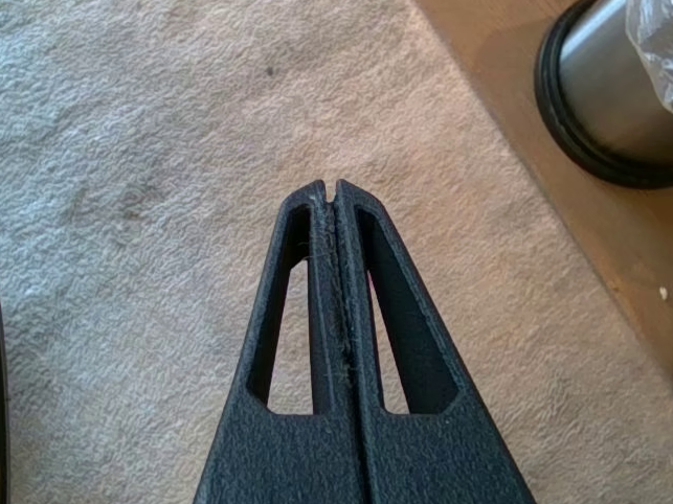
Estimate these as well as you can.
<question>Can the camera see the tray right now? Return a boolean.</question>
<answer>False</answer>
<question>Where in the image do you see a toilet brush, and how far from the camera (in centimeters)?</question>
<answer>No toilet brush in this image</answer>
<question>What distance is the point at (202, 211) from the camera at? No need to be exact.</question>
<answer>69 cm</answer>
<question>What is the depth value of the rug at (187, 64)? No need to be exact.</question>
<answer>72 cm</answer>
<question>At what distance from the camera does the point at (505, 168) appear? No need to be exact.</question>
<answer>75 cm</answer>
